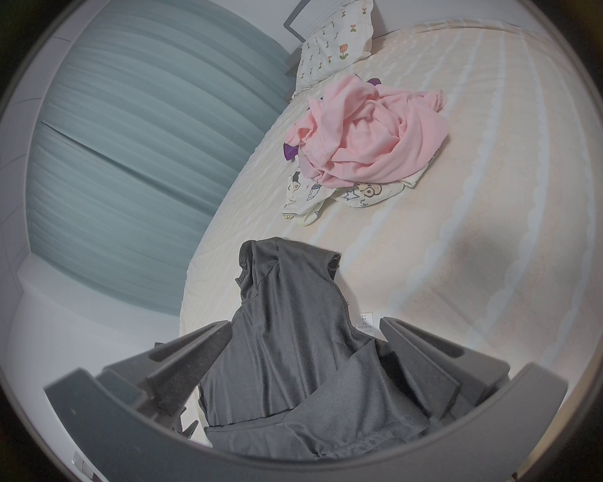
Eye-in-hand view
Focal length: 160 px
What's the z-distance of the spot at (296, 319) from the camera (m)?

roughly 0.214 m

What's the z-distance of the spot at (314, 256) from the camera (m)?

roughly 0.222 m

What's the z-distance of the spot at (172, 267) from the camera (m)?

roughly 1.526 m

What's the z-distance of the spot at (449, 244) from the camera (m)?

roughly 0.124 m

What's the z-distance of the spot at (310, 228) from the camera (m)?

roughly 0.278 m

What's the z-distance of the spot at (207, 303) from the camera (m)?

roughly 0.542 m

